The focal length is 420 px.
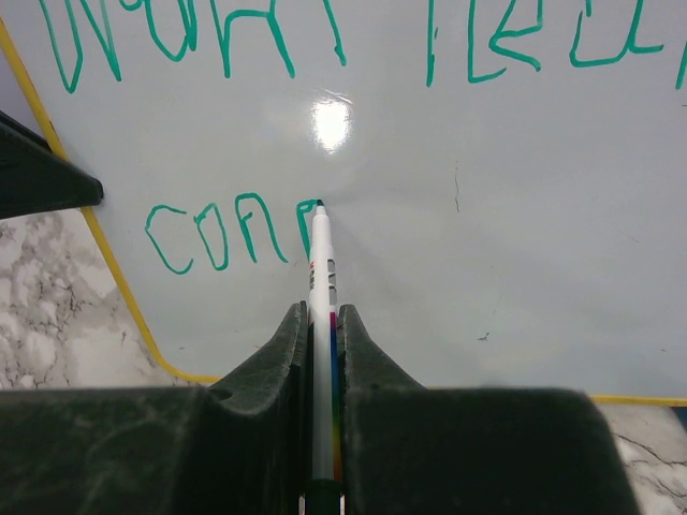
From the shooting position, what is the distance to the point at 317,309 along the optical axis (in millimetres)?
140

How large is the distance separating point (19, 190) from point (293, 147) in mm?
128

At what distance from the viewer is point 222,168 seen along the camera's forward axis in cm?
19.7

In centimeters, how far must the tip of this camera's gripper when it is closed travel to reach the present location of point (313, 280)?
1.5

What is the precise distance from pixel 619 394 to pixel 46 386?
41.5cm

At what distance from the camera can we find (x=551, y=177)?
182mm

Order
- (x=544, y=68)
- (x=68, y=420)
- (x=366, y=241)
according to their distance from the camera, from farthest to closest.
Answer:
(x=366, y=241)
(x=544, y=68)
(x=68, y=420)

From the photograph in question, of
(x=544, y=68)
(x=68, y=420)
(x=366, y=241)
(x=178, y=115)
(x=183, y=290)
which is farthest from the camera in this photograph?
(x=183, y=290)

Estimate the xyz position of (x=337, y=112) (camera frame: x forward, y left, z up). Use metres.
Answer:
(0.175, 0.004, 0.062)

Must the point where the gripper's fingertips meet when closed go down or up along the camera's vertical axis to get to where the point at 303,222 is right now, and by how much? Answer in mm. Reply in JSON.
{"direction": "up", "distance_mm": 38}

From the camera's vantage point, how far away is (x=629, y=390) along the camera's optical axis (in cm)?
24.8

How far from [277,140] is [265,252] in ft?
0.206

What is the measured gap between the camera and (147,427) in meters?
0.033

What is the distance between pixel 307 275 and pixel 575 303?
0.466 feet

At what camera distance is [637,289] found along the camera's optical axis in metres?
0.210

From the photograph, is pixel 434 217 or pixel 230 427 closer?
pixel 230 427

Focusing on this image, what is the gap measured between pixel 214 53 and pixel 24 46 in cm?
8.4

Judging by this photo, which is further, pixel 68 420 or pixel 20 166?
pixel 20 166

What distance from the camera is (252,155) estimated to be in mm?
191

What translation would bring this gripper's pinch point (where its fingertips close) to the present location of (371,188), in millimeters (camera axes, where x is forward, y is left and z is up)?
(45, -17, 53)

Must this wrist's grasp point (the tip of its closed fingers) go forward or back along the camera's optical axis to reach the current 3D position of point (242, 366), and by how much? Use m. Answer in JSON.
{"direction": "back", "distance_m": 0.055}

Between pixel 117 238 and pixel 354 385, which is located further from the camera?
pixel 117 238

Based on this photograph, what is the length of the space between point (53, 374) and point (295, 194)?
0.284 metres

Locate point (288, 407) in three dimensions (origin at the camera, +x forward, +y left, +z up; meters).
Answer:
(0.077, 0.011, -0.027)

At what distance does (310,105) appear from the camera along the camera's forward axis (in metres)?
0.175

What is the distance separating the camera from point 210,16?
0.160 m

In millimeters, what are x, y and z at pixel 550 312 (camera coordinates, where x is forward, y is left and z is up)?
(223, -108, -28)
